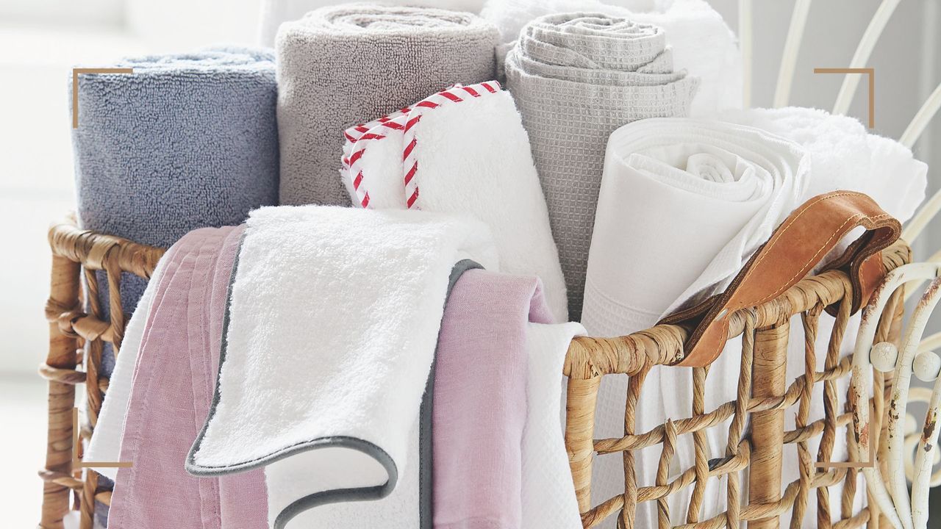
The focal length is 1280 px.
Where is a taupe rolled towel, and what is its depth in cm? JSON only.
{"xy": [587, 109], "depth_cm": 88.3}
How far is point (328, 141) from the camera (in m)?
0.92
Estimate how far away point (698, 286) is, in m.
0.79
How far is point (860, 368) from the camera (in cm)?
86.3
